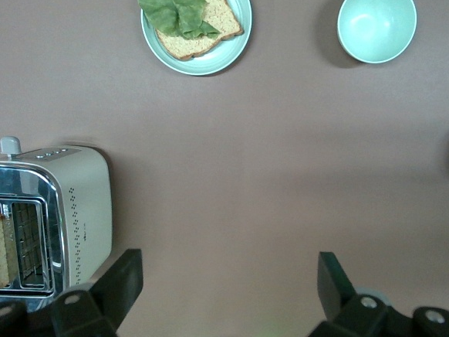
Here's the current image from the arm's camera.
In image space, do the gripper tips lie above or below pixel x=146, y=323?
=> In the camera image, the gripper tips are above pixel x=146, y=323.
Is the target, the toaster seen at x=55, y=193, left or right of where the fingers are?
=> That's left.
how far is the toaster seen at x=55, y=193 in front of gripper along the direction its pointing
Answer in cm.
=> Around 27.1 cm forward.
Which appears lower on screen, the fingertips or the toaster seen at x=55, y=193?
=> The fingertips are lower in the picture.
